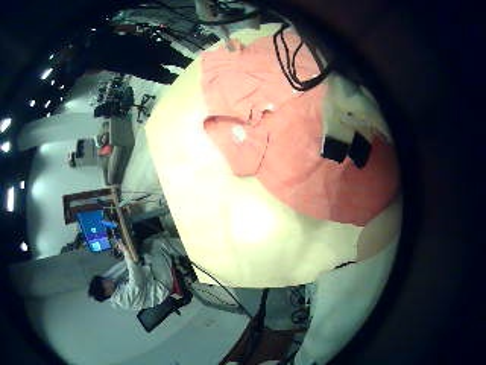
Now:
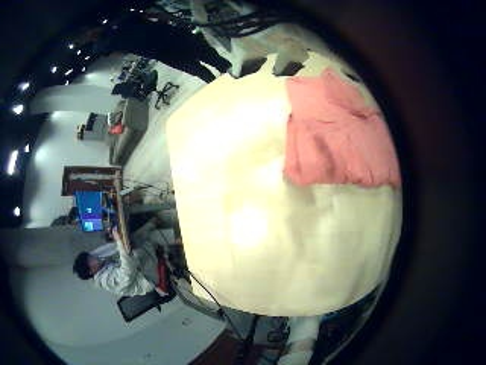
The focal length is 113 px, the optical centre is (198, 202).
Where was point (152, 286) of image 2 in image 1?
[167, 292]
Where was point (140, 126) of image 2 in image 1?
[127, 142]
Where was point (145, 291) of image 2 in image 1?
[161, 299]
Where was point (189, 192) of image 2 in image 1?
[173, 181]
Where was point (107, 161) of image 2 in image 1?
[103, 183]
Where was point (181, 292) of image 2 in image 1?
[198, 294]
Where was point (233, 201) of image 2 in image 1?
[209, 175]
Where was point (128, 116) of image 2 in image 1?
[114, 135]
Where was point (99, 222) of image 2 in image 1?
[106, 241]
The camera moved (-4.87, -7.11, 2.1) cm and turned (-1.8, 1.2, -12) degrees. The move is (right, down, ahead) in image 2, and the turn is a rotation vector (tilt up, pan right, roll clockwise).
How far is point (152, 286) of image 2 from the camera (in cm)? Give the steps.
Match in image 1: (167, 292)
Lens distortion: too large to triangulate
Estimated depth ≈ 91.9 cm
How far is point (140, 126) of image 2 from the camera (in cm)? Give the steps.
Match in image 1: (127, 142)
Lens distortion: too large to triangulate
Estimated depth ≈ 213.5 cm
